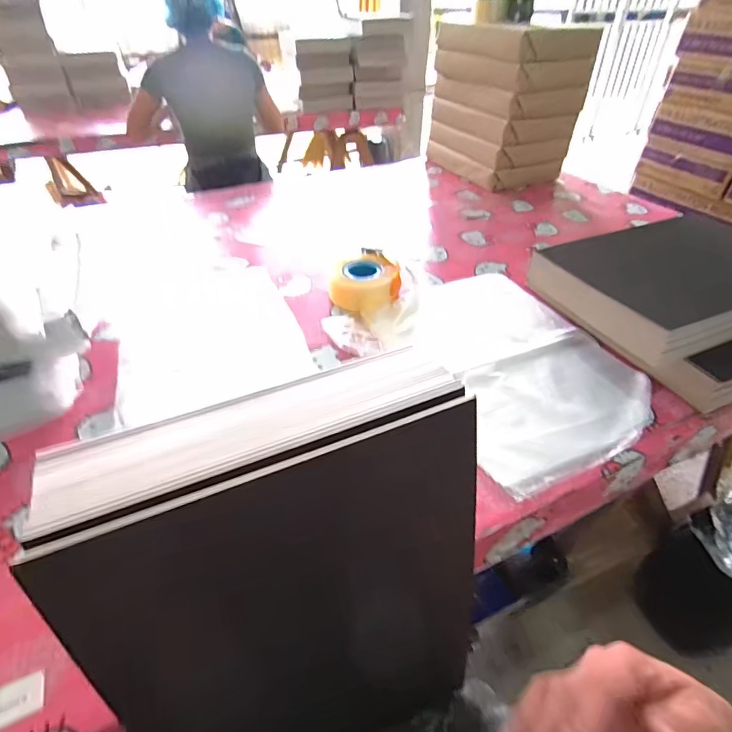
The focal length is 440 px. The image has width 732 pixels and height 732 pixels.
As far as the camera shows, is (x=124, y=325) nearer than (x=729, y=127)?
Yes

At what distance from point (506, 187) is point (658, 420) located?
89.9 centimetres

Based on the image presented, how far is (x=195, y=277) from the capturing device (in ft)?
3.01

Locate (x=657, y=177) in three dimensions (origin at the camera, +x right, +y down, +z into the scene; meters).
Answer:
(1.193, -0.770, 1.786)

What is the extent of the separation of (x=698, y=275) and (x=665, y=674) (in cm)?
59.9

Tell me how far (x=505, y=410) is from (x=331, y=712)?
40.1 centimetres

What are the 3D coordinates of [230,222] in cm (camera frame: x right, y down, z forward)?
(-34.3, -36.3, 110.2)

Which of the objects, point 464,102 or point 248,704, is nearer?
point 248,704

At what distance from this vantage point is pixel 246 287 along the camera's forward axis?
0.86 m

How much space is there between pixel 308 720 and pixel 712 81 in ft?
7.02

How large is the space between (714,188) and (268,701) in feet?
6.80

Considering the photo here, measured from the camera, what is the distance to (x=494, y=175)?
1.22m

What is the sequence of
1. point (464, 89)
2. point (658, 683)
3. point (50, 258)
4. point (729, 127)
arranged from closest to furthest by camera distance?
point (658, 683), point (50, 258), point (464, 89), point (729, 127)

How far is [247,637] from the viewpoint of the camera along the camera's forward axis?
1.425 ft

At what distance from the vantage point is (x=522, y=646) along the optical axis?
112.8 cm

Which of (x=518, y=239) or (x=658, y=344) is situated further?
(x=518, y=239)

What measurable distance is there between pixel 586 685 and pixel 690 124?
206.1 centimetres

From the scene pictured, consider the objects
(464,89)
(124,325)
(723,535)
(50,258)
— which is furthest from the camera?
(464,89)

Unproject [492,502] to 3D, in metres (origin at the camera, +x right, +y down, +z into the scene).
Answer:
(0.147, 0.159, 0.508)

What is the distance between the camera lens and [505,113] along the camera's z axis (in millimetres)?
1112

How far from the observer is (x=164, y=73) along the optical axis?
1.48 metres

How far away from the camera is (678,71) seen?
5.243 ft

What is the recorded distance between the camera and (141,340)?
70.6 cm
